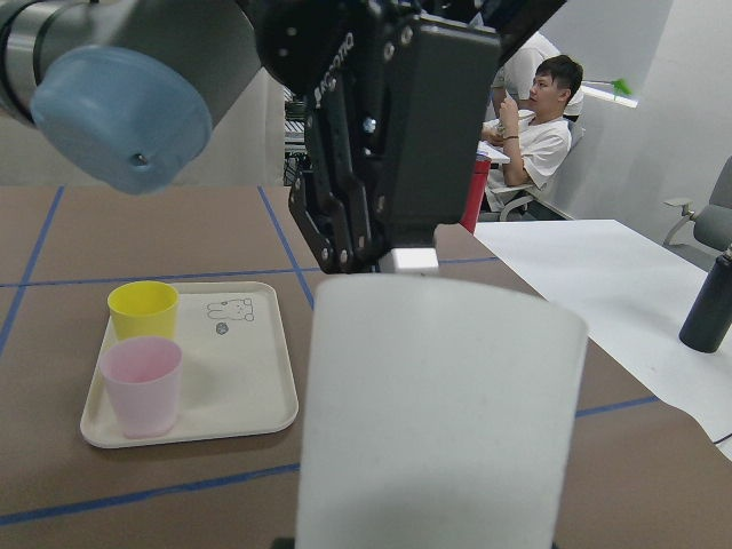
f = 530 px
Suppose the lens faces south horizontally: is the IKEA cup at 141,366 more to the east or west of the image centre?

east

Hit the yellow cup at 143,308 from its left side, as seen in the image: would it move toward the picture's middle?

yes

